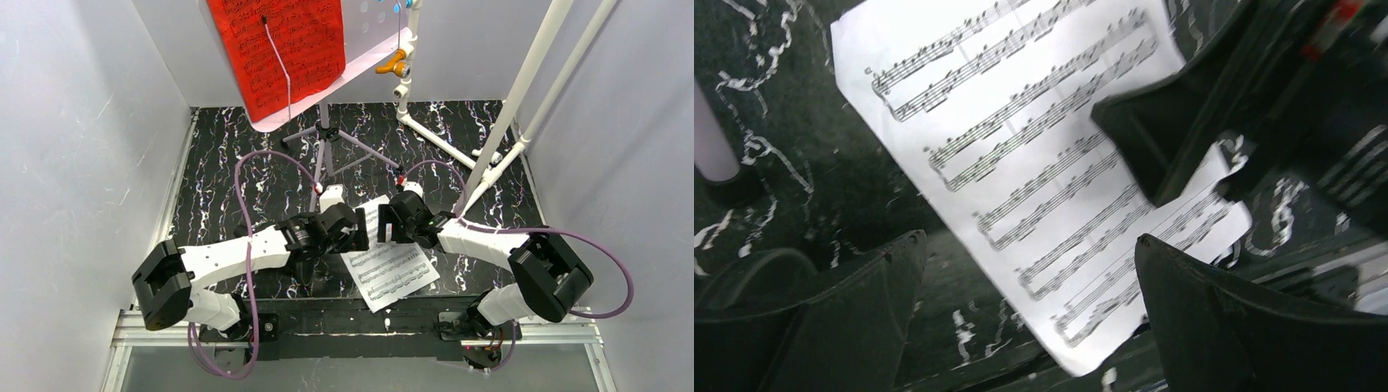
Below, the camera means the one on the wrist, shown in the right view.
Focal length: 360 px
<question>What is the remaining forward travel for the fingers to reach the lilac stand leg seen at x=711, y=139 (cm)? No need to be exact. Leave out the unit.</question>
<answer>5</answer>
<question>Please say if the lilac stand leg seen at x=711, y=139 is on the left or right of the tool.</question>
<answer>left</answer>
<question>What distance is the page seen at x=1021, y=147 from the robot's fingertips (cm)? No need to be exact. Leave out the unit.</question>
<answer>10</answer>
